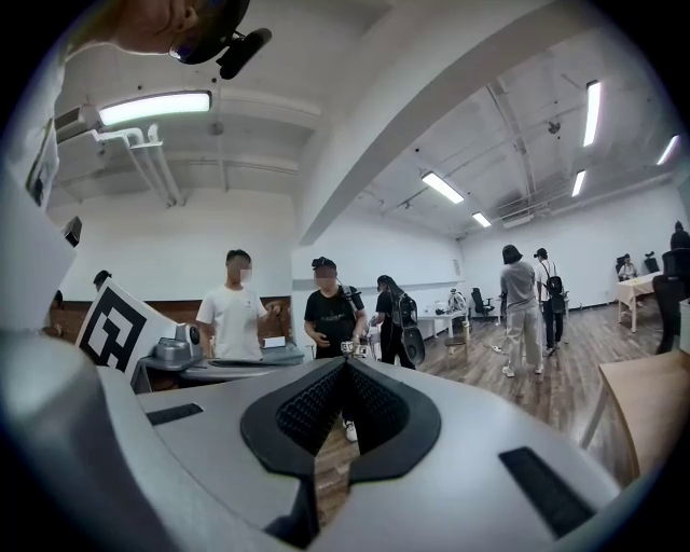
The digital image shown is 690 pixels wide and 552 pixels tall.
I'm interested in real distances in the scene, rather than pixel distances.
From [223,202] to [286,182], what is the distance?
954 millimetres

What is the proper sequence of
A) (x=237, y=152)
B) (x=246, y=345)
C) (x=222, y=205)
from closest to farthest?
(x=246, y=345) → (x=237, y=152) → (x=222, y=205)

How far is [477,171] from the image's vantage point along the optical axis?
7.688 ft

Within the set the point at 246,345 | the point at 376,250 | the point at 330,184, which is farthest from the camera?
the point at 376,250

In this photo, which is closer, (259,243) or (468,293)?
(259,243)

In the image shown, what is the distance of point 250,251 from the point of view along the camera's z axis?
198.1 centimetres

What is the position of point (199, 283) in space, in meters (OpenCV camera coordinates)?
(-1.845, 0.097, 1.602)

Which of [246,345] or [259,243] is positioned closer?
[246,345]

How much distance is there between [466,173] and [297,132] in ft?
10.032

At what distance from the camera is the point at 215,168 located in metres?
1.513

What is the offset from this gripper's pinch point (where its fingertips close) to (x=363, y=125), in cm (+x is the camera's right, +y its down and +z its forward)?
(10.9, -101.1, 70.6)

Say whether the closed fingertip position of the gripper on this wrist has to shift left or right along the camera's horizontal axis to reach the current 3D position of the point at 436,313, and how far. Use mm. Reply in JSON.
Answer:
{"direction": "right", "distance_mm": 1826}

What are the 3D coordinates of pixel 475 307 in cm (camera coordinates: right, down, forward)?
(419.1, 106.7, 443.9)

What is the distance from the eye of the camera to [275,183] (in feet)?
6.901

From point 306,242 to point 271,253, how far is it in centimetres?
53.2

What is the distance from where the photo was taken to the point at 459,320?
406.6 centimetres

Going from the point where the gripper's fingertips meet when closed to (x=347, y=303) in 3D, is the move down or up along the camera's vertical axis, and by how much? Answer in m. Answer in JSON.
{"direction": "down", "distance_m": 0.178}

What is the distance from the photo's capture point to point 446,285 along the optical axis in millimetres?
4355

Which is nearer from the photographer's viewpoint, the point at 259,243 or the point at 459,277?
the point at 259,243

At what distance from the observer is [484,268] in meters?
4.328

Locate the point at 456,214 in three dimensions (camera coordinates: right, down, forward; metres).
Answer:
(3.028, -1.711, 3.860)

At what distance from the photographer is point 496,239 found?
3.904m

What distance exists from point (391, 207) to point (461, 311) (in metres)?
2.629

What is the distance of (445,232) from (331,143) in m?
4.617

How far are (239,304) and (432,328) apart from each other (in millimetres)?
4236

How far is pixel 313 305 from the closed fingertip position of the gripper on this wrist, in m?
1.273

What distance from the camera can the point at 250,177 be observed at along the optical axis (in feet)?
6.112
